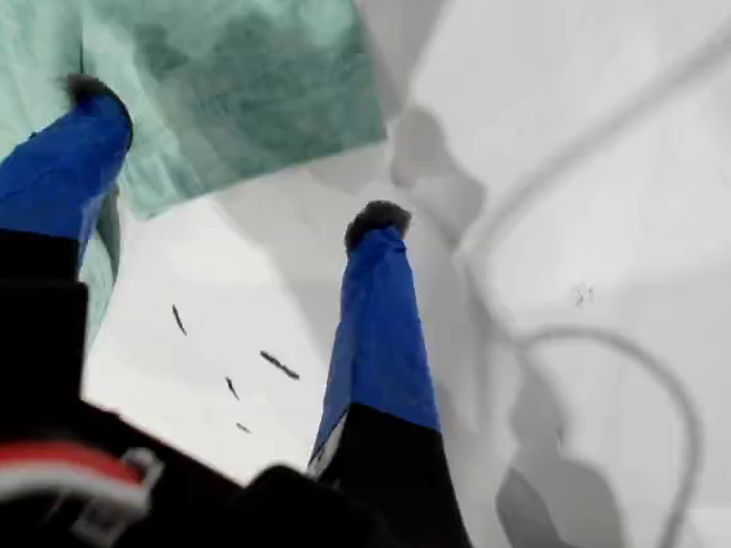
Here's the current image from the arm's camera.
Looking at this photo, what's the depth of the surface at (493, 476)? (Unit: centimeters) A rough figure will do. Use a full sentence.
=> The camera is separated from the surface at (493, 476) by 25 centimetres.
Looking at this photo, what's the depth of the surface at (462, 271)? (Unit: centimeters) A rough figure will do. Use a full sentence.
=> The camera is separated from the surface at (462, 271) by 22 centimetres.
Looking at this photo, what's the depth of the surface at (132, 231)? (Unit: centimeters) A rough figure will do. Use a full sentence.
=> The camera is separated from the surface at (132, 231) by 26 centimetres.
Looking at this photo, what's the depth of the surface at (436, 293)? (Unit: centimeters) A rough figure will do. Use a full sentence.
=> The camera is separated from the surface at (436, 293) by 23 centimetres.
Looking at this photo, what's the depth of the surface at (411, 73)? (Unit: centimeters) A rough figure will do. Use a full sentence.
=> The camera is separated from the surface at (411, 73) by 19 centimetres.
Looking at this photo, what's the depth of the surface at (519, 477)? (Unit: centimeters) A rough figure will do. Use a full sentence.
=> The camera is separated from the surface at (519, 477) by 25 centimetres.
